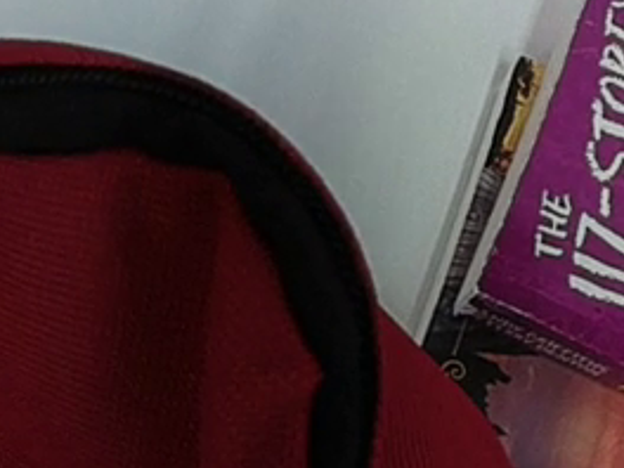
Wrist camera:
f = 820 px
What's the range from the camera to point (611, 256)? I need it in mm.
211 millimetres.

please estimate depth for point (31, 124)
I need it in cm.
14.9 centimetres.

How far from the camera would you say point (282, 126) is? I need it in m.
0.273 metres.

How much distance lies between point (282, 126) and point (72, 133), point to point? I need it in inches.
5.0 inches.

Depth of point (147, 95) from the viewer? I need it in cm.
14.6 centimetres.

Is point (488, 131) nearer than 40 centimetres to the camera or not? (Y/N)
Y.

